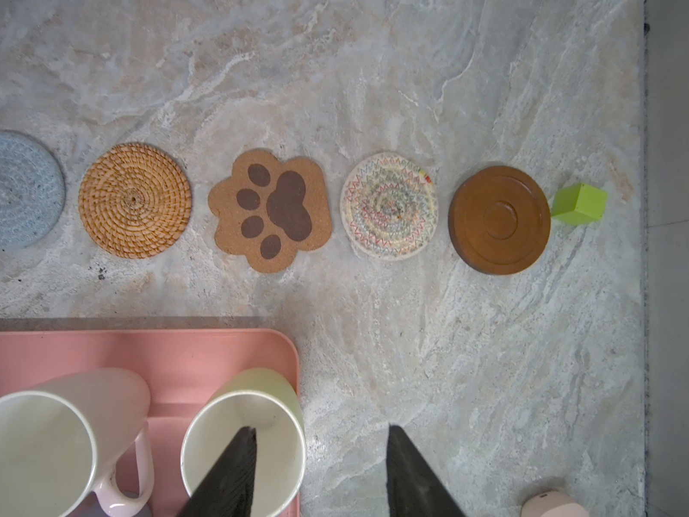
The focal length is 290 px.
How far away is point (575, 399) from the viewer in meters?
0.346

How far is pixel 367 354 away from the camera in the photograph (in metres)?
0.310

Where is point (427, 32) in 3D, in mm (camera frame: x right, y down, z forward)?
(92, -237, 352)

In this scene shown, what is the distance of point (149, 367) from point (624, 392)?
0.521 m

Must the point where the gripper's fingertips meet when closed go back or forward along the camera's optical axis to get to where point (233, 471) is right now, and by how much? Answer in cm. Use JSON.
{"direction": "back", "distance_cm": 2.4}

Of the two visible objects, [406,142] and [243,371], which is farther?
[406,142]

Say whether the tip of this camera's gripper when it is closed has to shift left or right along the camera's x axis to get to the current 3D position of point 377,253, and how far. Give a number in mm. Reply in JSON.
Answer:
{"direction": "right", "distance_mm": 41}

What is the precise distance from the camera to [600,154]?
0.375 meters

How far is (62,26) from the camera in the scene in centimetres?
28.3

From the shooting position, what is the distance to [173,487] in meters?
0.264

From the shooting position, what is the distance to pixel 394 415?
30.9cm

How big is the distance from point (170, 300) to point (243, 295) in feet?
0.242

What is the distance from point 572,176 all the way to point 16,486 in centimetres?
57.7

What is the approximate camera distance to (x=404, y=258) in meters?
0.319

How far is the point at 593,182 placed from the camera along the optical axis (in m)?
0.371

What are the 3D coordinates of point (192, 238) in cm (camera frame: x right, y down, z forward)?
(-15.9, -1.8, 28.8)

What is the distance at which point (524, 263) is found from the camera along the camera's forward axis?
0.337 meters

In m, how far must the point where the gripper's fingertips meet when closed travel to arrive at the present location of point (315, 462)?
0.246

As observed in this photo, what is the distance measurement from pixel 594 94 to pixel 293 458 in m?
0.485

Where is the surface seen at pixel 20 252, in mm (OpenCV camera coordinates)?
(-324, -7, 259)

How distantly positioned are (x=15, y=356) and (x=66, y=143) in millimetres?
204

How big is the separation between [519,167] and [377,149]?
16.6 centimetres

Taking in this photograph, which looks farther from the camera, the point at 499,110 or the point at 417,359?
the point at 499,110

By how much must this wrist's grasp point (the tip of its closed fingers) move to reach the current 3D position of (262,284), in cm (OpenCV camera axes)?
(-7.9, -2.9, 20.5)

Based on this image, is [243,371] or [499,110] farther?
[499,110]
